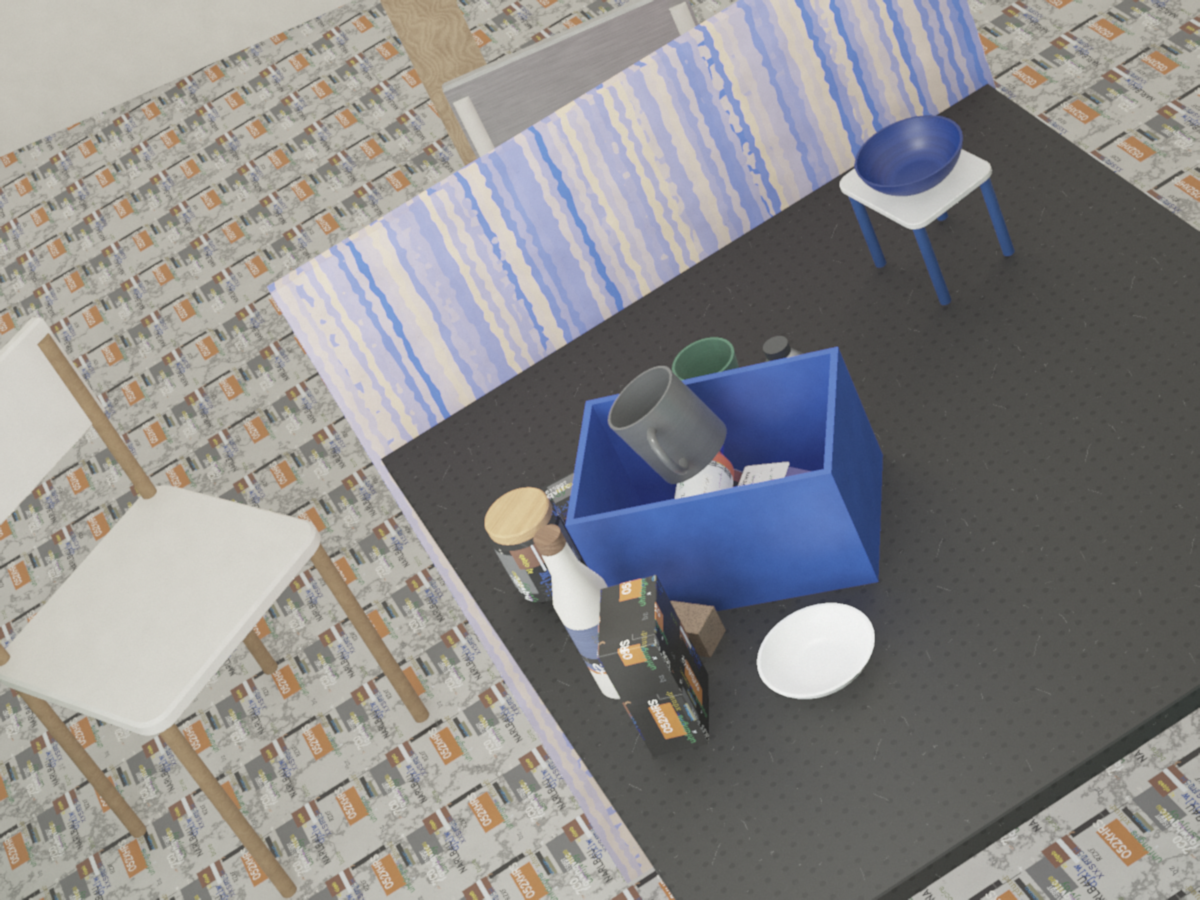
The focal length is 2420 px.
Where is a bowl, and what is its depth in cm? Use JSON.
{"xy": [910, 155], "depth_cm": 291.5}
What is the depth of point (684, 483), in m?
2.660
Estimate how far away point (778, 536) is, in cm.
258.7
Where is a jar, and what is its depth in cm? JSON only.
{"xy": [517, 543], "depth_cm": 273.0}
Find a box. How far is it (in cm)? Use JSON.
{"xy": [653, 666], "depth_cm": 246.2}
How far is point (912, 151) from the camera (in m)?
2.915
